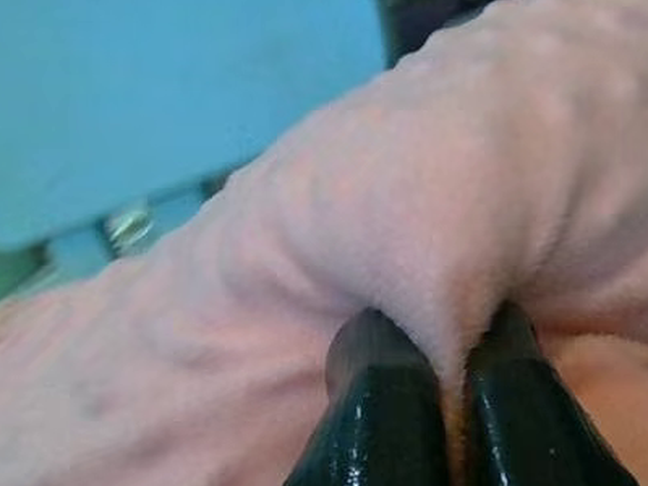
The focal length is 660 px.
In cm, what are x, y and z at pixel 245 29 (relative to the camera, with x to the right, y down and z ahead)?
(-4.0, -10.9, 35.2)

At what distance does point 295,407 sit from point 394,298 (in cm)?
3.2

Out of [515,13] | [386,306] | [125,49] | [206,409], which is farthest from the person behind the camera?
[125,49]

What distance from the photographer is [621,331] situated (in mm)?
116

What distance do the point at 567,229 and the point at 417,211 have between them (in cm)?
2.7

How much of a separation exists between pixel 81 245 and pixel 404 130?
394 mm

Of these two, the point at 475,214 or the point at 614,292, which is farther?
the point at 614,292

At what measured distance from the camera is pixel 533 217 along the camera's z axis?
0.091 metres

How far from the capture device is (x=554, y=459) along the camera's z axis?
61mm

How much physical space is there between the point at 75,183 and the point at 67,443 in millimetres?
327

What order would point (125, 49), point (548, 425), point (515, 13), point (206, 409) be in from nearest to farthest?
point (548, 425) → point (206, 409) → point (515, 13) → point (125, 49)

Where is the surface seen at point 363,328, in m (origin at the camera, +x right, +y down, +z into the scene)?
(0.005, 0.011, 0.084)

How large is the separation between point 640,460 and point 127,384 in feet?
0.297

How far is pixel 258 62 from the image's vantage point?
1.169ft

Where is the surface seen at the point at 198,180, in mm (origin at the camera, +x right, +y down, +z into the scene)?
(-75, -36, 405)

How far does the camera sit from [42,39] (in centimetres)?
39.6

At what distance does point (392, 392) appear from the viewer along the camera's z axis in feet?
0.223

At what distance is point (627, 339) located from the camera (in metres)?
0.116

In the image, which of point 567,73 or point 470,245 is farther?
point 567,73

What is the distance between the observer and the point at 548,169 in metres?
0.097

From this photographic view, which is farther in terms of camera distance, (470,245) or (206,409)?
(206,409)

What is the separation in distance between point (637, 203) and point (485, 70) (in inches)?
1.51

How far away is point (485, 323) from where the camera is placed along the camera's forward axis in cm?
8.0
